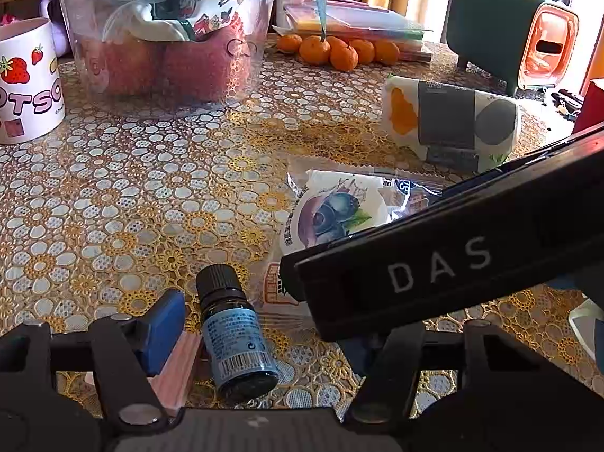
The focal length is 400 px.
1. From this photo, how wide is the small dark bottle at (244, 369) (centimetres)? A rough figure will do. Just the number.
2
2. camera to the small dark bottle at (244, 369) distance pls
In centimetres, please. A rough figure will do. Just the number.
14
